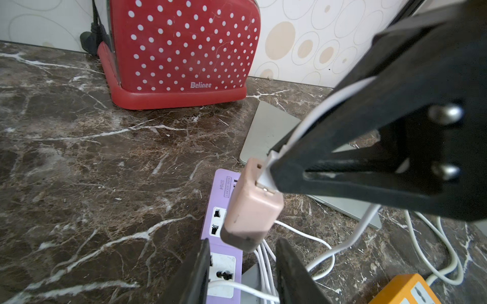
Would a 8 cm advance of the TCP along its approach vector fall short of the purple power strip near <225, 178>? yes
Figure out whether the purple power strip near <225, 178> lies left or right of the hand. left
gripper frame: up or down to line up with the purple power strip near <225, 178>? down
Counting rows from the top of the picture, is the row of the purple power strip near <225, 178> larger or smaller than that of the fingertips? smaller
